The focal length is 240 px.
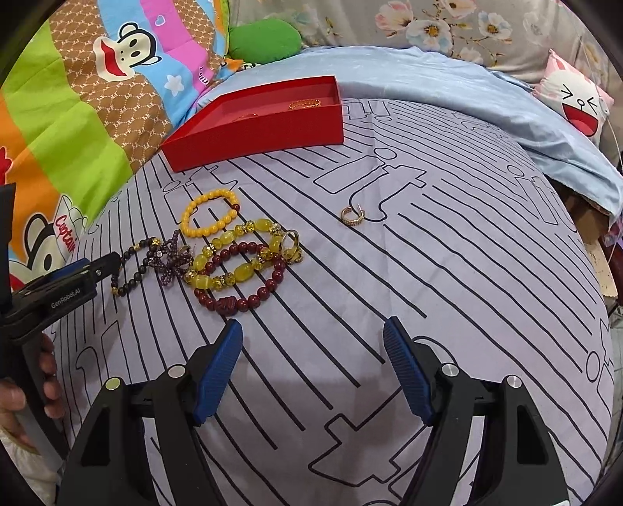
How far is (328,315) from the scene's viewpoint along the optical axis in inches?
5.55

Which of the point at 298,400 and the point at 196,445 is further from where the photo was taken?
the point at 298,400

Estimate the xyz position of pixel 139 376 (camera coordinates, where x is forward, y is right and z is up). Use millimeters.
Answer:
(124, -123, -82)

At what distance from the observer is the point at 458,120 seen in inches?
11.87

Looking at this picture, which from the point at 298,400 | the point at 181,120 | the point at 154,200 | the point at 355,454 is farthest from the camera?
the point at 181,120

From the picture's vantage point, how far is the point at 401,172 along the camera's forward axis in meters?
0.215

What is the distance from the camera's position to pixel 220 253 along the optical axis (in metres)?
0.175

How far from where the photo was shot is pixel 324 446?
9.4cm

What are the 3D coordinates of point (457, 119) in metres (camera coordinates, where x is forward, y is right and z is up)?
(0.302, 0.246, 0.242)

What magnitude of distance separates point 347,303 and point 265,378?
0.066 meters

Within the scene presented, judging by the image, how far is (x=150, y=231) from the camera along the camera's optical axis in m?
0.217

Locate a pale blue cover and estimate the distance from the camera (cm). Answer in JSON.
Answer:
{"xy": [487, 101], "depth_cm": 31.6}

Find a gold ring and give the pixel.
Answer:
(352, 216)

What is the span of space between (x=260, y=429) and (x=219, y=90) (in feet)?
2.247

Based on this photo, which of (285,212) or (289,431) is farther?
(285,212)

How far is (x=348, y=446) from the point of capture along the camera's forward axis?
93 mm

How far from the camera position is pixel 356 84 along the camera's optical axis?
365 millimetres

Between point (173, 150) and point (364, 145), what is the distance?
244 mm

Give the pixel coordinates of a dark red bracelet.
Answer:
(269, 290)

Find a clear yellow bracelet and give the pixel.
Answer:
(245, 269)

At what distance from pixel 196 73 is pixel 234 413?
71.1cm

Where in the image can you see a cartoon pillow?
(580, 105)
